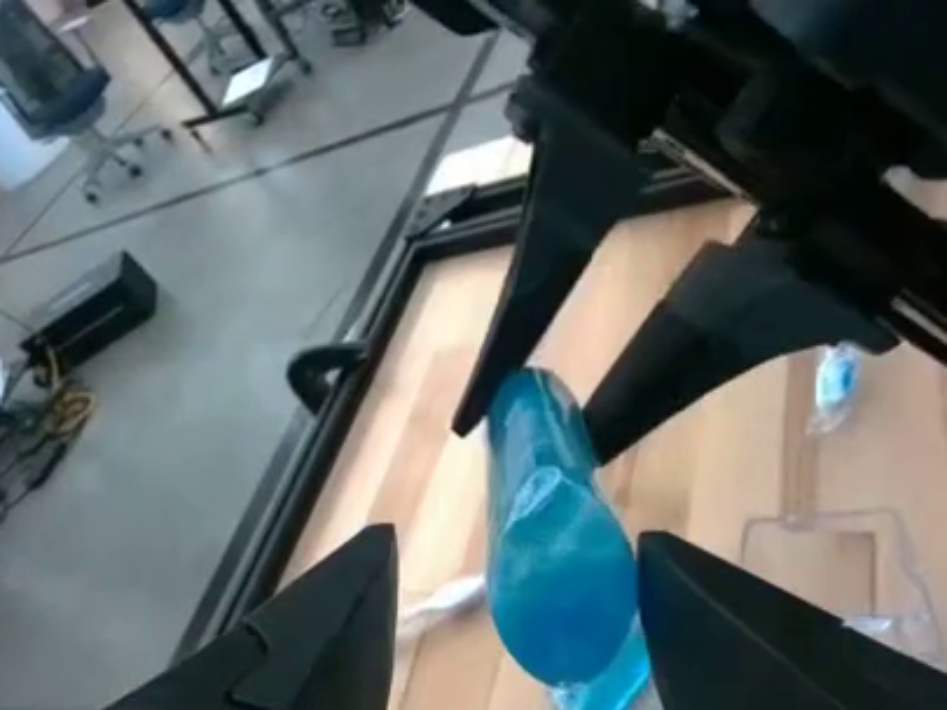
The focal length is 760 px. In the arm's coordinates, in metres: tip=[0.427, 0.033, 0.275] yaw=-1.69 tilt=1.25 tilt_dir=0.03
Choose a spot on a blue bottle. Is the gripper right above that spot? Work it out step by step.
Blue bottle: pixel (564, 599)
Spot straight below the gripper: (518, 559)
Offset right in the picture ≈ 0.005 m
Offset up in the picture ≈ -0.005 m
Picture right, in the arm's axes = (cos(yaw), sin(yaw)) = (cos(-1.69), sin(-1.69)) = (-0.119, -0.993)
Picture up, in the arm's axes = (-sin(yaw), cos(yaw)) = (0.993, -0.119)
Move = offset right · picture right + offset up · picture up = 0.005 · (-0.119, -0.993) + (-0.005) · (0.993, -0.119) = (-0.006, -0.004) m
Goal = tip + move = (0.427, 0.033) + (-0.006, -0.004) = (0.421, 0.029) m
Length of the move = √((-0.006)² + (-0.004)²) = 0.007 m
Lined up (within 0.02 m)? 0.007 < 0.02, so yes
